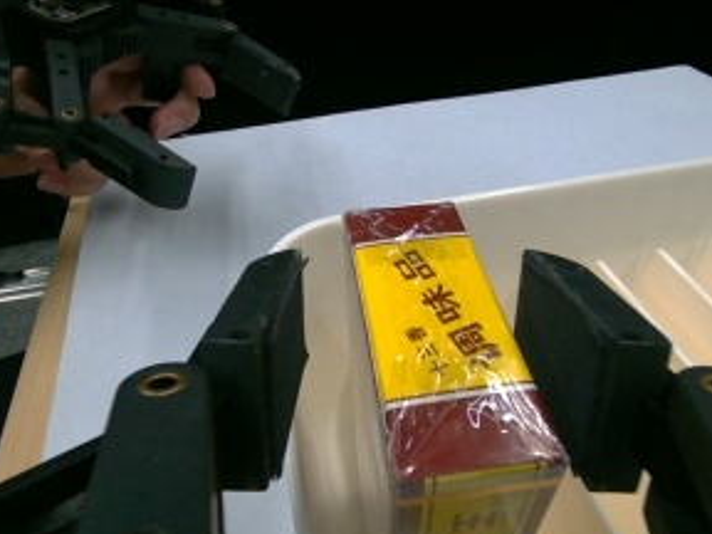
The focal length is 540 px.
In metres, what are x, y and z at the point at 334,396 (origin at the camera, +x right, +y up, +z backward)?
(-0.008, -0.049, -0.201)

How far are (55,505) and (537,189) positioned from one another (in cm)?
15.2

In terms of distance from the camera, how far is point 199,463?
5.5cm

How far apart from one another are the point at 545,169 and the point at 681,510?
0.31 metres

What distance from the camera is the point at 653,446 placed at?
71 millimetres

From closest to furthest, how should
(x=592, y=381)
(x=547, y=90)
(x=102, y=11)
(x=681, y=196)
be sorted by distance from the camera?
(x=592, y=381) < (x=681, y=196) < (x=102, y=11) < (x=547, y=90)

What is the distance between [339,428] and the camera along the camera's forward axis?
0.665 ft

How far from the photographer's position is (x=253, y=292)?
87 millimetres

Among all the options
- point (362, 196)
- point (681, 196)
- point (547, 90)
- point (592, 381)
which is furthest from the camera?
point (547, 90)

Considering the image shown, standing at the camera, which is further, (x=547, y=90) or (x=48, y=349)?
(x=547, y=90)

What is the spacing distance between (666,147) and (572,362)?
348mm

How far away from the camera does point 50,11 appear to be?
0.685ft

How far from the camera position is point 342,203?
33.4cm

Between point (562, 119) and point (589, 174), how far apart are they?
76 mm

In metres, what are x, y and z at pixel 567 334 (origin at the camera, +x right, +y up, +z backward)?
(0.033, -0.011, -0.082)

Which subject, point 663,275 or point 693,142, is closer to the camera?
point 663,275

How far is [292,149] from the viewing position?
38.9 centimetres

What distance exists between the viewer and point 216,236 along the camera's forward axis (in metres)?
0.32

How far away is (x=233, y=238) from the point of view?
0.31 m

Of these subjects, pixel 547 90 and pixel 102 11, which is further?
pixel 547 90

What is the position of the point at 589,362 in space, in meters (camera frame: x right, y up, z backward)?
(0.033, -0.013, -0.075)

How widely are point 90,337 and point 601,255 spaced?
0.760ft

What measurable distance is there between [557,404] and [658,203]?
0.13 m
